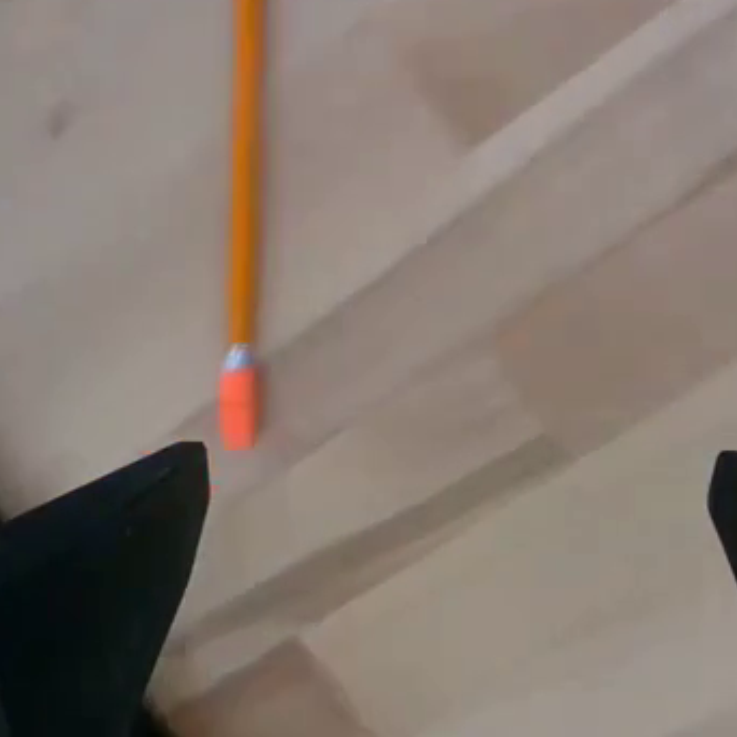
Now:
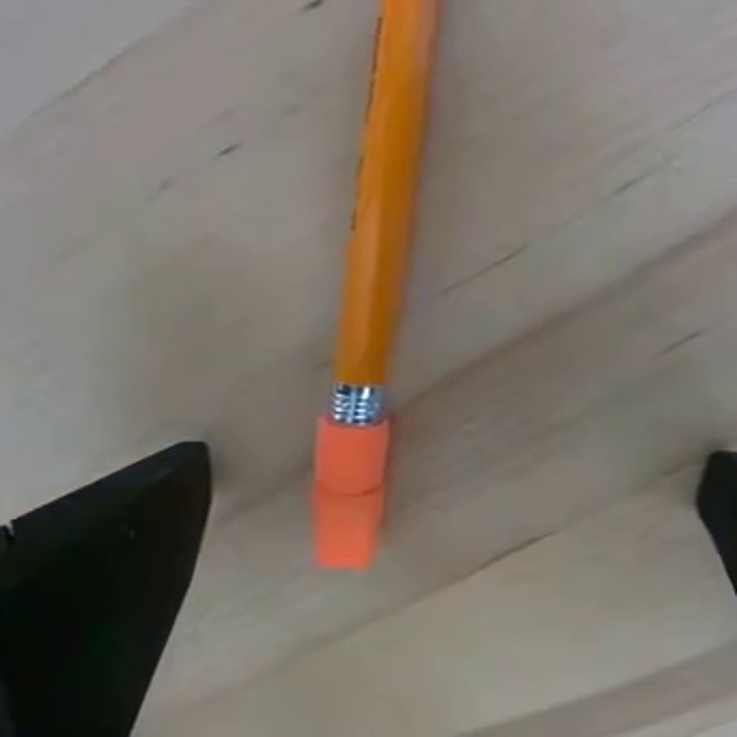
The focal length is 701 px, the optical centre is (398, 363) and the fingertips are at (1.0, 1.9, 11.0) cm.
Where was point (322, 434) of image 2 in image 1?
[222, 373]
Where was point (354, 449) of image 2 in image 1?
[237, 379]
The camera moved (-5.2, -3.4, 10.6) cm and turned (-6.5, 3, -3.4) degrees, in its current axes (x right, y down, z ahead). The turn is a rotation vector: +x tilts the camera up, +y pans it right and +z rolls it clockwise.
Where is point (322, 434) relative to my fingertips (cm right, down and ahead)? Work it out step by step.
Same point in image 1: (222, 373)
Lens distortion: small
Corrected for the turn = (222, 373) rotated by (6.5, -3, 3.4) degrees = (183, 281)
Disparity in y = 281 - 434 = -153 px
Pixels from centre = 281 - 363 = -82 px
Depth = (focal length · move down - pixels from centre · move ahead) / disparity = (701 · (-3.4) - (-82) · 10.6) / (-153) = (-2383.4 - (-869.2)) / (-153) = -1514.2 / (-153) = 9.9 cm
Right of the camera = (x - centre x) · depth / focal length = (322 - 398) · 9.9 / 701 = -1.1 cm
Down from the camera = (y - centre y) · depth / focal length = (434 - 363) · 9.9 / 701 = 1.0 cm
From the fingertips = (right, down, depth) - fingertips = (-1.1, 1.0, 9.9) - (1.0, 1.9, 11.0) = (-2.1, -0.9, -1.1) cm
Between the fingers? maybe
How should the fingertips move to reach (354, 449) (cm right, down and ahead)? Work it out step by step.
Same point in image 1: (237, 379)
Lens distortion: small
Corrected for the turn = (237, 379) rotated by (6.5, -3, 3.4) degrees = (199, 288)
Disparity in y = 288 - 449 = -161 px
Pixels from centre = 288 - 363 = -75 px
Depth = (focal length · move down - pixels from centre · move ahead) / disparity = (701 · (-3.4) - (-75) · 10.6) / (-161) = (-2383.4 - (-795)) / (-161) = -1588.4 / (-161) = 9.9 cm
Right of the camera = (x - centre x) · depth / focal length = (354 - 398) · 9.9 / 701 = -0.6 cm
Down from the camera = (y - centre y) · depth / focal length = (449 - 363) · 9.9 / 701 = 1.2 cm
From the fingertips = (right, down, depth) - fingertips = (-0.6, 1.2, 9.9) - (1.0, 1.9, 11.0) = (-1.6, -0.7, -1.1) cm
Between the fingers? maybe
